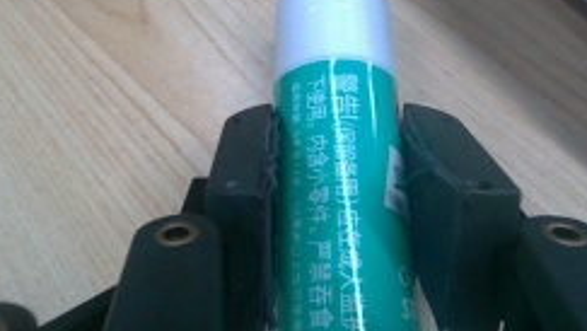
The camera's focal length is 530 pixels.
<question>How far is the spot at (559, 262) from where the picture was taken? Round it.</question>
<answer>Approx. 6cm</answer>
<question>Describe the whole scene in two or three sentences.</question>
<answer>A green tube with a white end, which looks like a glue stick, sits between two black gripper jaws. Its label has white Chinese writing on it. Behind it is a light surface with a wood grain.</answer>
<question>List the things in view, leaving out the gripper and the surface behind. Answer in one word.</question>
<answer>Tube</answer>
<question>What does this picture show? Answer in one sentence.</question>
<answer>The picture shows a green and white tube, likely a glue stick, between the black jaws of a gripper over a wood-grain surface.</answer>
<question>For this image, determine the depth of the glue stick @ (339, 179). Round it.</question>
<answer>Approx. 8cm</answer>
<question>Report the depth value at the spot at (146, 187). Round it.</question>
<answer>Approx. 12cm</answer>
